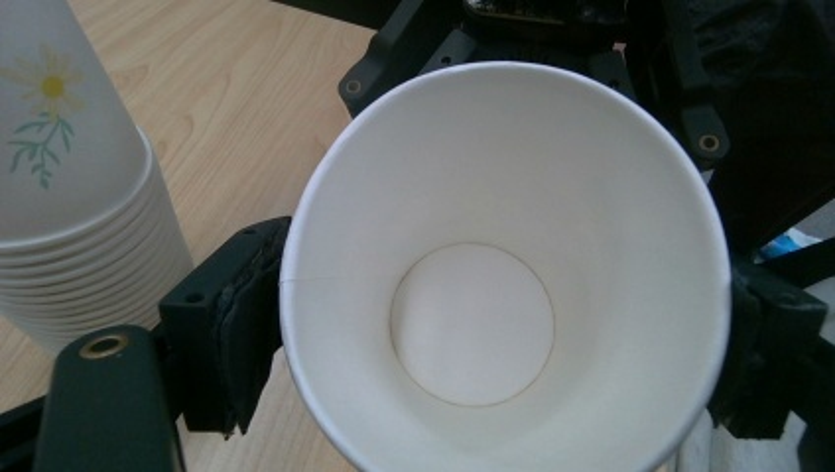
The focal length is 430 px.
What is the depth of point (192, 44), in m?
0.384
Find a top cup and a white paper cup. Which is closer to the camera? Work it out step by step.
Top cup: at (73, 160), depth ≈ 12.6 cm
White paper cup: at (505, 280), depth ≈ 10.0 cm
Compare the depths: 10.0 < 12.6
Answer: white paper cup
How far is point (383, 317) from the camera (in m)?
0.093
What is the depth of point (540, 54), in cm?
12.5
